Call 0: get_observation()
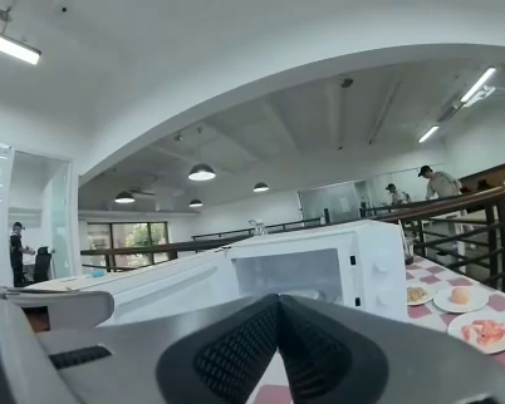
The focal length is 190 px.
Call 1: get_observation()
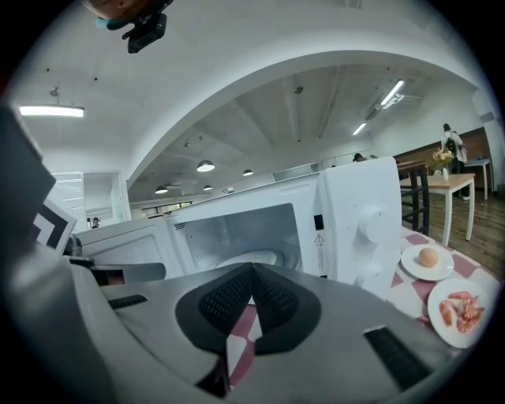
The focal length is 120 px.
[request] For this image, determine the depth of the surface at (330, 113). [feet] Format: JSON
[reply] {"value_ft": 8.4}
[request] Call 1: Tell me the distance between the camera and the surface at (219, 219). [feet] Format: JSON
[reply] {"value_ft": 1.5}
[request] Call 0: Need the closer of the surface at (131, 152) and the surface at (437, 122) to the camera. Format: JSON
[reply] {"value": "surface at (131, 152)"}
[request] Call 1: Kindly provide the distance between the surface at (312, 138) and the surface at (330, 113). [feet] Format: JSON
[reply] {"value_ft": 4.9}
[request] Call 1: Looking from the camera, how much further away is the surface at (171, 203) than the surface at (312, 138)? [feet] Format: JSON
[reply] {"value_ft": 3.9}
